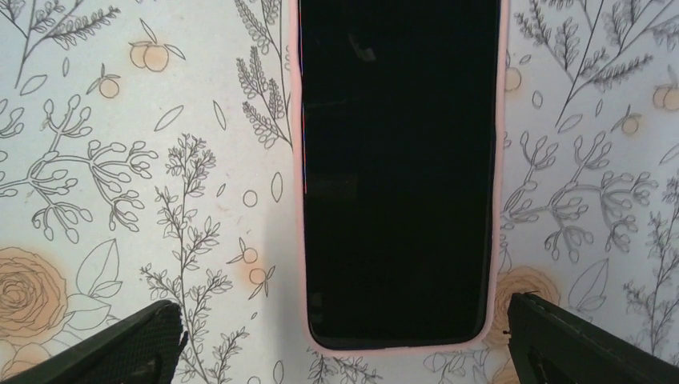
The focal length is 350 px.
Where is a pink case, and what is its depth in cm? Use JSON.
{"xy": [418, 350], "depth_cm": 14.6}
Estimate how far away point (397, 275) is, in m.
0.14
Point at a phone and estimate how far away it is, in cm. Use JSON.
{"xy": [399, 63], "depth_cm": 11.8}
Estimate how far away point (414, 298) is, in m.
0.14
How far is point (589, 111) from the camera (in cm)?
13.7
